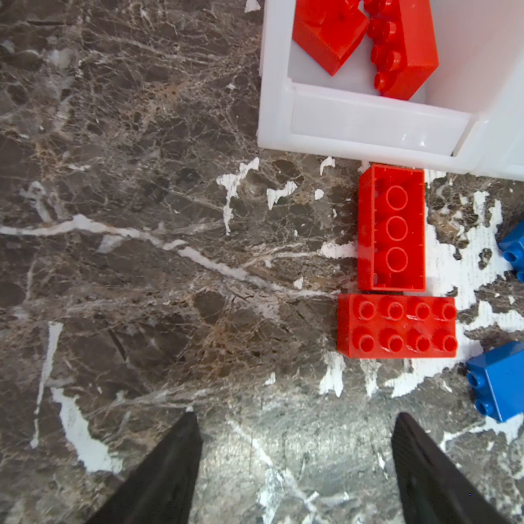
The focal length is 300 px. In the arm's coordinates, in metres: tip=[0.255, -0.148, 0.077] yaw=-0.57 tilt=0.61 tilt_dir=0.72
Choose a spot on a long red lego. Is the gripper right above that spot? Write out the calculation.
Long red lego: at (405, 57)
Where the gripper would land: (267, 375)
Error right in the image ≈ 0.069 m
Error up in the image ≈ 0.161 m
Image right, in the arm's axes = (cos(yaw), sin(yaw)) = (cos(-0.57), sin(-0.57)) = (0.842, -0.540)
Image up, in the arm's axes = (-sin(yaw), cos(yaw)) = (0.540, 0.842)
Move = error right × image right + error up × image up = 0.069 × (0.842, -0.540) + 0.161 × (0.540, 0.842) = (0.145, 0.098) m
Target = tip + move = (0.255, -0.148) + (0.145, 0.098) = (0.400, -0.050) m
Distance to move = √(0.145² + 0.098²) = 0.175 m
Lined up (within 0.02 m)? 0.175 ≥ 0.02, so no
